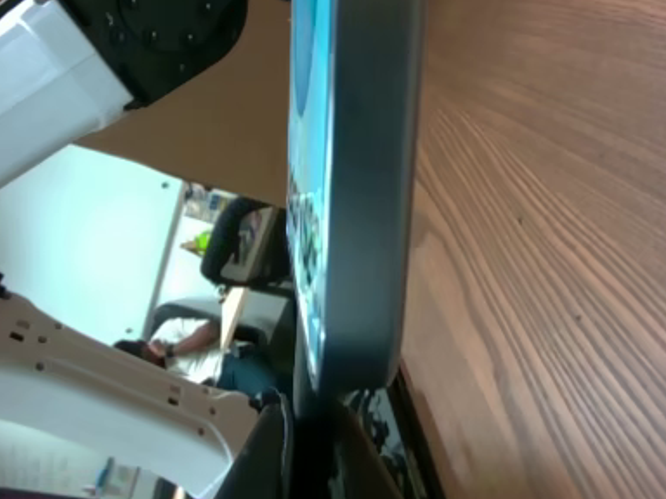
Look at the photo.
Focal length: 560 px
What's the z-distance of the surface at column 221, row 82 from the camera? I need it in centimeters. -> 75.0 cm from the camera.
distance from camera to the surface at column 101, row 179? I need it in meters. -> 2.146 m from the camera.
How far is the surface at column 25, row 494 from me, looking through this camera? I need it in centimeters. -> I'd estimate 131.6 cm.
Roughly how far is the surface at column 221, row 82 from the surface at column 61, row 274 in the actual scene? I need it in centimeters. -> Roughly 185.1 cm in a straight line.
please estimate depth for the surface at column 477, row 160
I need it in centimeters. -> That's 50.1 cm.
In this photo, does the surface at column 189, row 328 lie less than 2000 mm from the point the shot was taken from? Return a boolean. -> False
